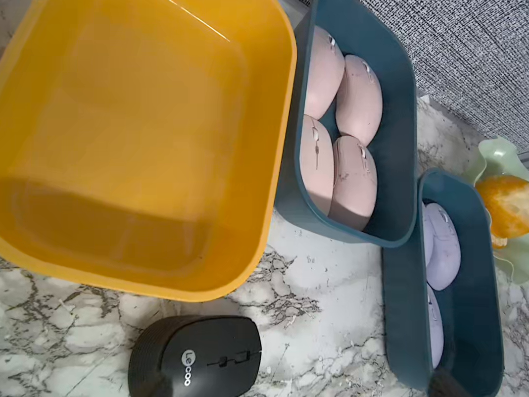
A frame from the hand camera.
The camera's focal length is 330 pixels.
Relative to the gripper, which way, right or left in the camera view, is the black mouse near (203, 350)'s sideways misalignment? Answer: Left.
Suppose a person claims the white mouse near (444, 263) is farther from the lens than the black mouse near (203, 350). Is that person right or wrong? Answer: Right.
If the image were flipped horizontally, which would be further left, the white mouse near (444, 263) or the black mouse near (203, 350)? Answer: The white mouse.
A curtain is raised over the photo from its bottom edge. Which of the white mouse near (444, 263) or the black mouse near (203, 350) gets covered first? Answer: The black mouse.
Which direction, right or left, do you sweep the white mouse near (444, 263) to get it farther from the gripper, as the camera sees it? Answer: Right.
